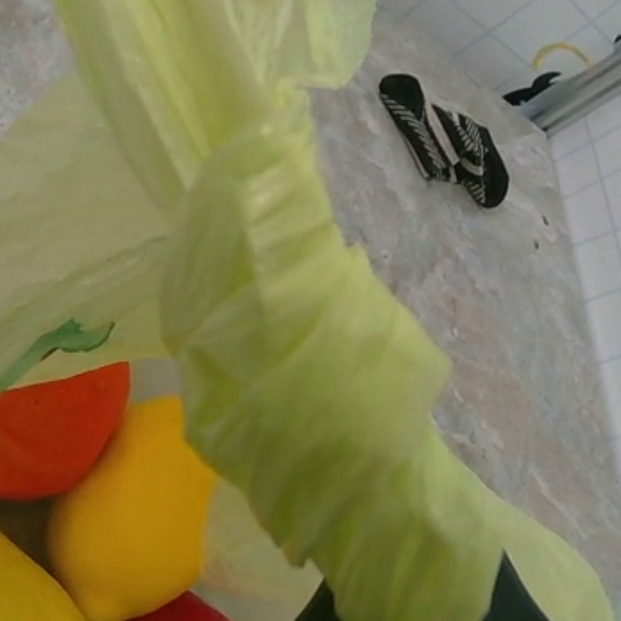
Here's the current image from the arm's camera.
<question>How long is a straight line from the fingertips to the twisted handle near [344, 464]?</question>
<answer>31 mm</answer>
